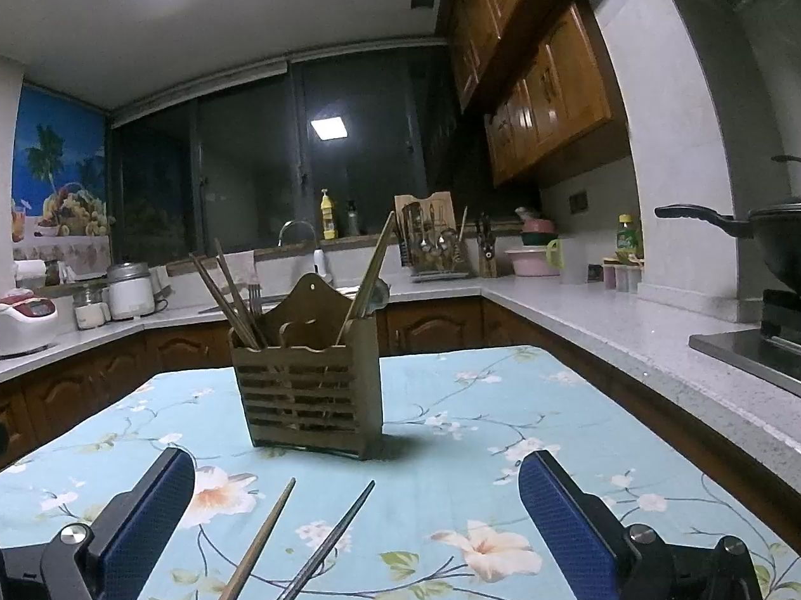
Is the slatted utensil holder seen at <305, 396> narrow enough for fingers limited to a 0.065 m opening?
Nope

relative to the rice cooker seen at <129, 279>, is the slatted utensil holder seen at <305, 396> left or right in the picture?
Right

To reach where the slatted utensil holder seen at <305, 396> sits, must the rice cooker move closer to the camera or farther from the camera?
Closer

